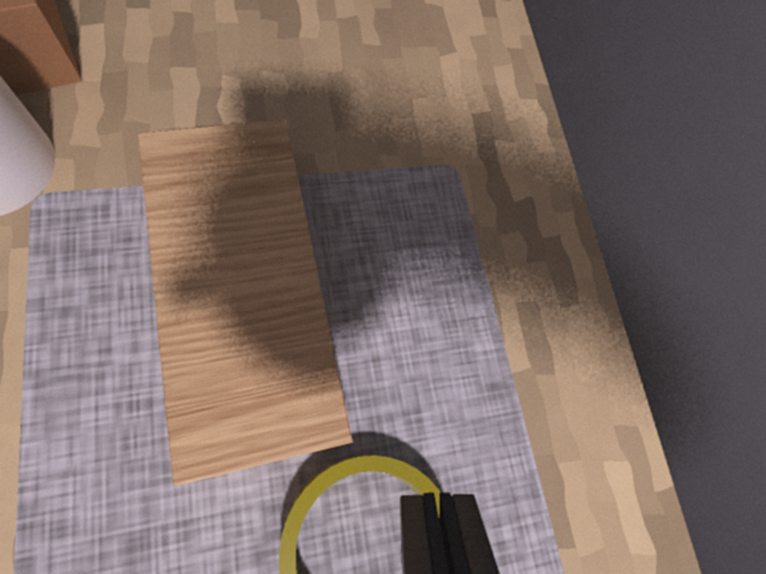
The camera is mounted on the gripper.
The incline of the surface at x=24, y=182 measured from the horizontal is 89°.
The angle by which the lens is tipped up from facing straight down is 21°.
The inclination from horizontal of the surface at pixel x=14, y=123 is 89°.
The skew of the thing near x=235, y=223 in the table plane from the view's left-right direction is 77°.
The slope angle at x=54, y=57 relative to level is 90°.
